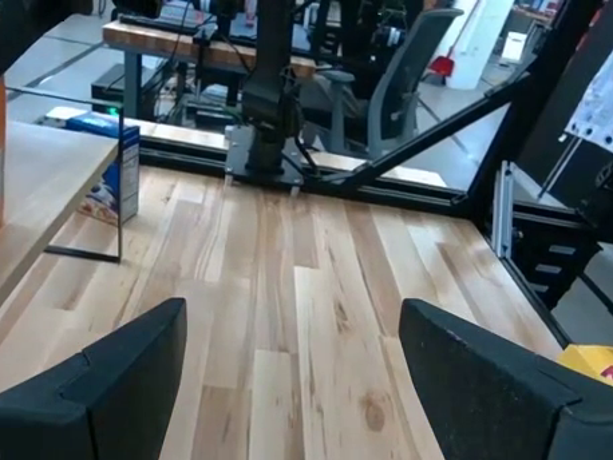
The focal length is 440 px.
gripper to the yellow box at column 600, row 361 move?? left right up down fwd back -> 22.8 centimetres to the right, 12.5 centimetres down and 15.9 centimetres forward, relative to the hand.
